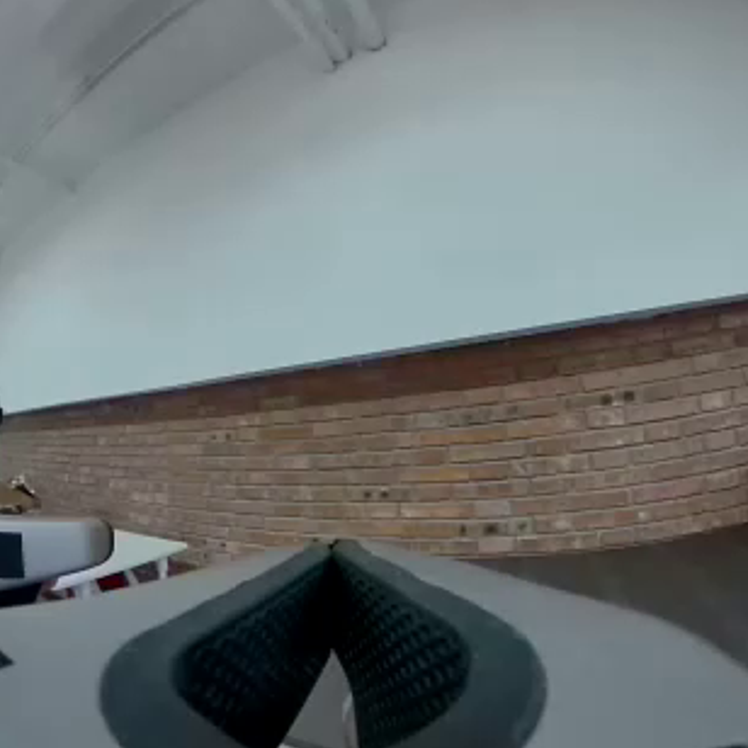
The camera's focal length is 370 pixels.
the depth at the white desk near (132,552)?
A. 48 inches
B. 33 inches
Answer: A
